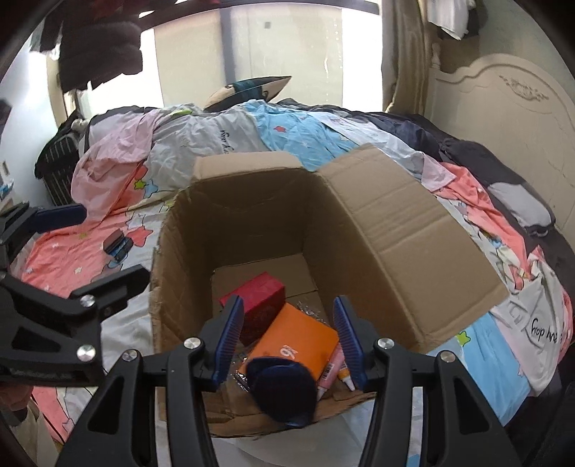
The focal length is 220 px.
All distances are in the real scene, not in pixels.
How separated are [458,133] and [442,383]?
1482 millimetres

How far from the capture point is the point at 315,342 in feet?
0.73

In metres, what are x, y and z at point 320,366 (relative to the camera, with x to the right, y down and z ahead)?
(0.033, 0.126, 0.203)

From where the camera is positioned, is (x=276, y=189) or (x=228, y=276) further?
(x=228, y=276)

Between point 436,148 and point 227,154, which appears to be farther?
point 436,148

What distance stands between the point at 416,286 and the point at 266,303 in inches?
5.98

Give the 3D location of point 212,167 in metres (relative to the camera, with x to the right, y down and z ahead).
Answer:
(-0.095, -0.098, 0.255)

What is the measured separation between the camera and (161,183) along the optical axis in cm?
50.6

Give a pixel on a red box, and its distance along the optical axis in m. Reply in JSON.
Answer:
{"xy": [257, 298], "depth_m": 0.227}

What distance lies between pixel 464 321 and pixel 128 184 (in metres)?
0.73

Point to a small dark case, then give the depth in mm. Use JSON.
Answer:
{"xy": [116, 241], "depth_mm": 366}

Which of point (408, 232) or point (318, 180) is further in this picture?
point (318, 180)

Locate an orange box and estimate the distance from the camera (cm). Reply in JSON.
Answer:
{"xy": [298, 338], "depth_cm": 22.5}

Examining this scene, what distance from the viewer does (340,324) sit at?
10.5 cm

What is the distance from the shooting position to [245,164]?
0.27m

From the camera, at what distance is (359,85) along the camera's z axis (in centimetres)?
110.5

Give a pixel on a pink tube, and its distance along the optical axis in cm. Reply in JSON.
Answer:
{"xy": [332, 366], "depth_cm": 21.4}

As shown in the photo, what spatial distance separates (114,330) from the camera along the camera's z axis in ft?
0.85

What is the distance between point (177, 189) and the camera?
0.52 m

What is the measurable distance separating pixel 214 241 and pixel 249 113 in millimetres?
475

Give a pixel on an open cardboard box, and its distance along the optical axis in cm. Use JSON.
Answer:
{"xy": [395, 223], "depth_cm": 16.7}

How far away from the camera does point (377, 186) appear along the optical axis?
0.649 ft
